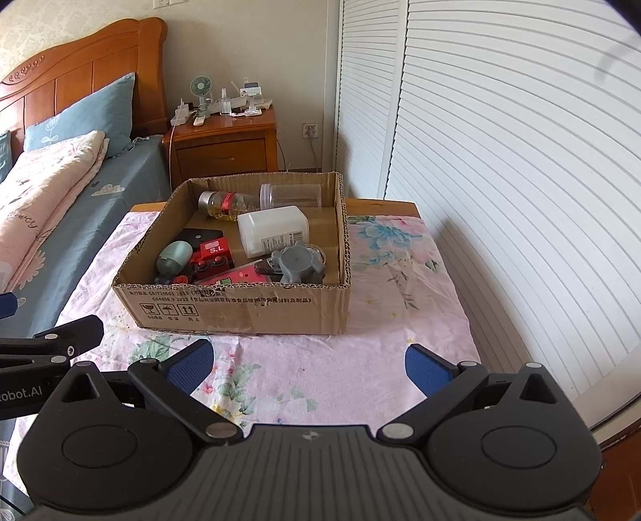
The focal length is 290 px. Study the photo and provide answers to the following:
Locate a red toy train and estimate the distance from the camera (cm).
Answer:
(212,257), 34.5 cm

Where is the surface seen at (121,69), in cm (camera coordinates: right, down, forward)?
(-85.4, -92.6, 90.9)

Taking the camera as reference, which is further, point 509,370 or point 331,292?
point 509,370

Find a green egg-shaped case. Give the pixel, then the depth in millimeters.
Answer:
(174, 257), 337 millimeters

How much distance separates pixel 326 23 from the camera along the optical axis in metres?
1.07

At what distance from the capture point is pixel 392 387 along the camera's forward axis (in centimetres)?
27.5

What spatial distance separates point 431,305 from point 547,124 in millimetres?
298

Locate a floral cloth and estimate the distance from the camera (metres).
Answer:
(321, 373), 0.289 metres

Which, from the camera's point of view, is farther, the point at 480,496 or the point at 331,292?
the point at 331,292

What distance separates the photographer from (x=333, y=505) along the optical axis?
1.47 inches

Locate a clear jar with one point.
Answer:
[293,195]

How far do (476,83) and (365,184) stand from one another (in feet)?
2.48

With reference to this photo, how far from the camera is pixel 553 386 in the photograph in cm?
6.2

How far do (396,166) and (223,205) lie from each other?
0.54 meters

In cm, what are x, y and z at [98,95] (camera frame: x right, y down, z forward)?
(-90.9, -76.8, 86.5)

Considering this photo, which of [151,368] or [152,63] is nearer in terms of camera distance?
[151,368]

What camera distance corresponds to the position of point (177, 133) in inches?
40.68

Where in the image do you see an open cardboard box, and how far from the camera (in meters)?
(240, 311), 0.287 meters

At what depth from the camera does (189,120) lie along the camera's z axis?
114.1 cm

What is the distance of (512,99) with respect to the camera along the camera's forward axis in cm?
31.1

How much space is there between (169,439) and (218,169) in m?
1.26

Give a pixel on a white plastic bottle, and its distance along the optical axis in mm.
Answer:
(275, 235), 360 mm

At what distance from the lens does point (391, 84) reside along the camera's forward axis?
0.72 m
